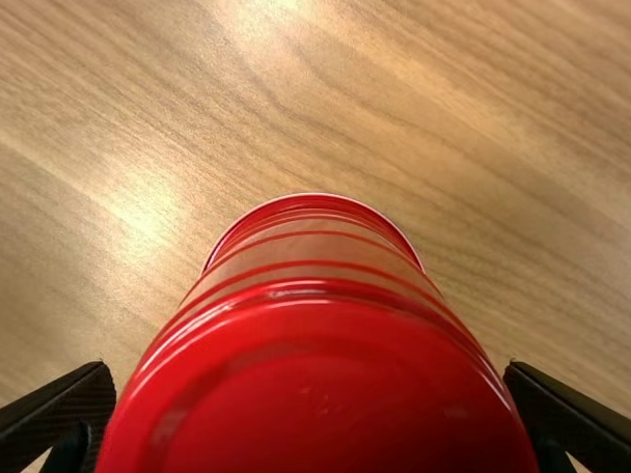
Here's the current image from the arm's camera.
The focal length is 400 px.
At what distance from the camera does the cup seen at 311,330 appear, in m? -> Around 0.055 metres
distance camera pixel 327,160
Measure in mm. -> Around 163 millimetres
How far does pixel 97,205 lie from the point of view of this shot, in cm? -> Around 16.4 centimetres
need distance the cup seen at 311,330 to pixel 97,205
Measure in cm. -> Around 14.3 centimetres
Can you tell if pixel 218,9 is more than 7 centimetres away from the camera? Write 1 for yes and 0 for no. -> 1
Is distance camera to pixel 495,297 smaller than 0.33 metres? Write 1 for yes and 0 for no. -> 1
